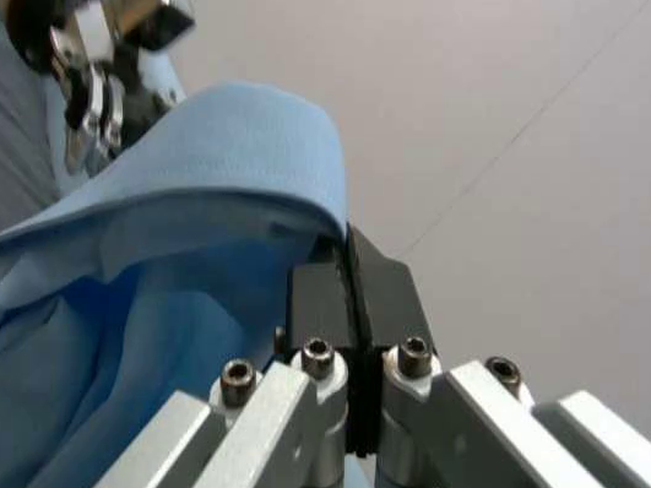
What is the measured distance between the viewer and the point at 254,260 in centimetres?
13.8

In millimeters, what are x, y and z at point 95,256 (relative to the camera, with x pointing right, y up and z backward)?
(-82, -3, -135)

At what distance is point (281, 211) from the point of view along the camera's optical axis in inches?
5.06

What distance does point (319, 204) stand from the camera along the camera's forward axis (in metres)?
0.129

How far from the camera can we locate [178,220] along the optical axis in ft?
0.424

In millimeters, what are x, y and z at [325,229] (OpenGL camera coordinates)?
(0, 3, -134)

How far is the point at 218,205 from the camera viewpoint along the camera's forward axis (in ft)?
0.416

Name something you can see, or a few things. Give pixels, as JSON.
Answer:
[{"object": "light blue shirt", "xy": [157, 292]}]

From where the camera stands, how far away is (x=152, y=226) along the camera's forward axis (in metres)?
0.131

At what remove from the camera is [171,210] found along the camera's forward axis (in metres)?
0.129

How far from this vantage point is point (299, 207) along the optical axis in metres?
0.129
